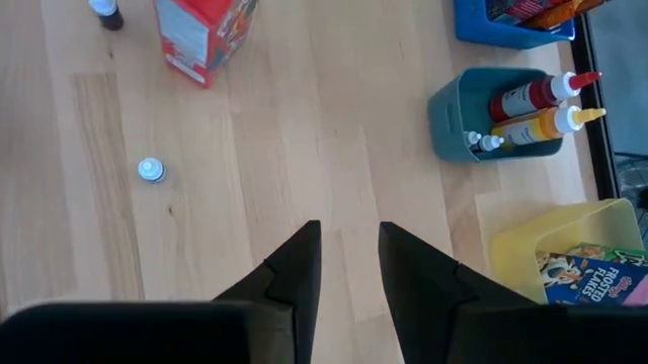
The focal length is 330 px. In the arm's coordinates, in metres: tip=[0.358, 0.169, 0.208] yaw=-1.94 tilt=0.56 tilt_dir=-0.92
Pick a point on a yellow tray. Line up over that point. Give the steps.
Yellow tray: pixel (526, 248)
Where the gripper would land: (261, 223)
Error right in the image: about 0.289 m
Error up in the image: about -0.027 m
Image right, in the arm's axes = (cos(yaw), sin(yaw)) = (cos(-1.94), sin(-1.94)) = (-0.361, -0.933)
Image up, in the arm's axes = (-sin(yaw), cos(yaw)) = (0.933, -0.361)
Move = error right * image right + error up * image up = 0.289 * (-0.361, -0.933) + (-0.027) * (0.933, -0.361) = (-0.130, -0.260) m
New position = tip + move = (0.358, 0.169) + (-0.130, -0.260) = (0.228, -0.091) m
Length of the move = sqrt((-0.130)^2 + (-0.260)^2) = 0.291 m
Lined up before moving (within 0.02 m)? 0.291 >= 0.02, so no
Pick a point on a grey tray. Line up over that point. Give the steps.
Grey tray: pixel (458, 111)
Where the gripper would land: (261, 223)
Error right in the image: about 0.192 m
Error up in the image: about 0.116 m
Image right, in the arm's axes = (cos(yaw), sin(yaw)) = (cos(-1.94), sin(-1.94)) = (-0.361, -0.933)
Image up, in the arm's axes = (-sin(yaw), cos(yaw)) = (0.933, -0.361)
Move = error right * image right + error up * image up = 0.192 * (-0.361, -0.933) + 0.116 * (0.933, -0.361) = (0.039, -0.221) m
New position = tip + move = (0.358, 0.169) + (0.039, -0.221) = (0.397, -0.052) m
Length of the move = sqrt(0.039^2 + (-0.221)^2) = 0.224 m
Lined up before moving (within 0.02 m)? 0.224 >= 0.02, so no
